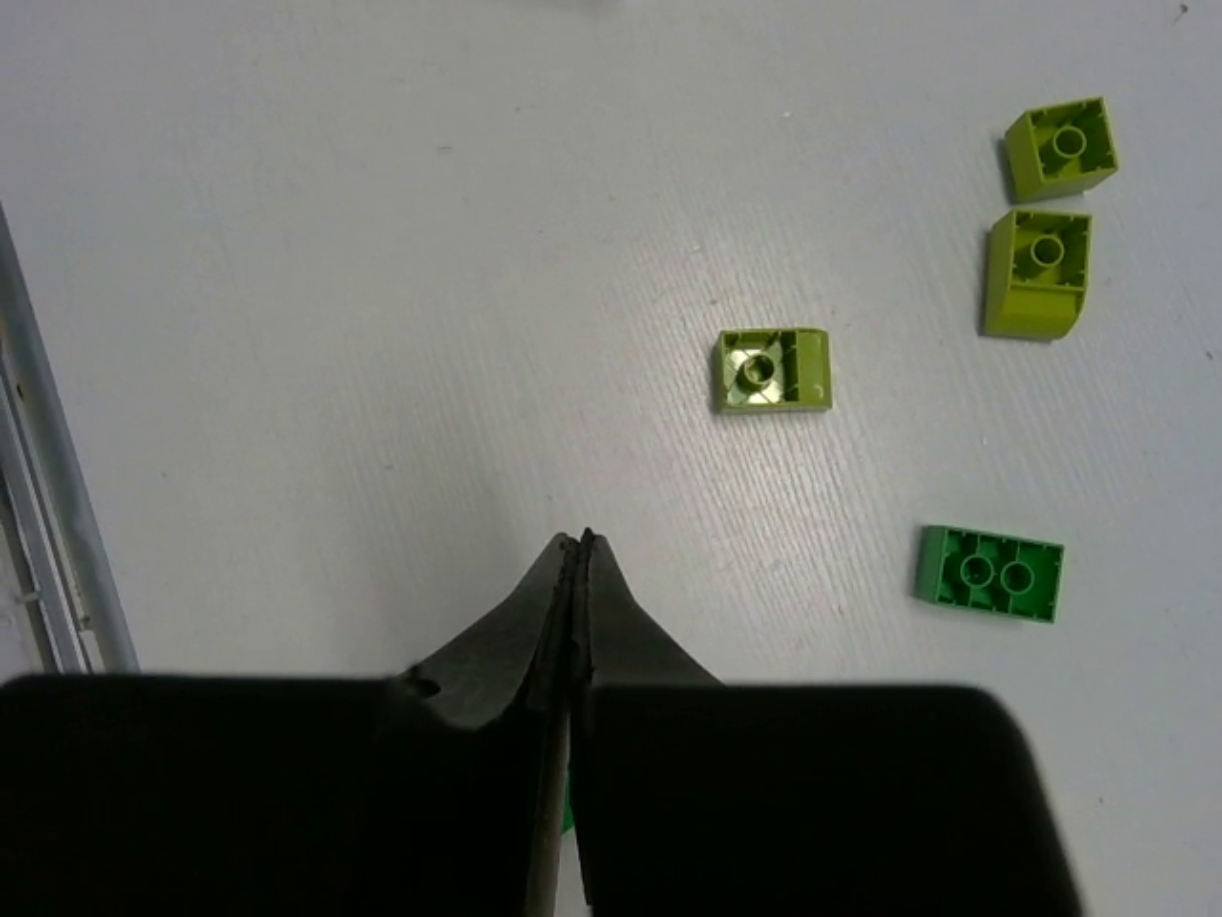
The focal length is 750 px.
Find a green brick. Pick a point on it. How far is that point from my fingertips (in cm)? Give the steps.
Where the fingertips would meet: pixel (579, 553), depth ≈ 14.9 cm
Green brick: pixel (978, 572), depth ≈ 30.0 cm
Forward = object depth − fingertip depth = 30.0 − 14.9 = 15.1 cm
Right of the fingertips ≈ 15.4 cm
Down from the fingertips ≈ 2.5 cm
Straight-line distance = √(forward² + right² + down²) = √(15.1² + 15.4² + 2.5²) = 21.7 cm
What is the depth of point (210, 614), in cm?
32.8
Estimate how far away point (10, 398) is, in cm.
34.4
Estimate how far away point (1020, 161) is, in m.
0.312
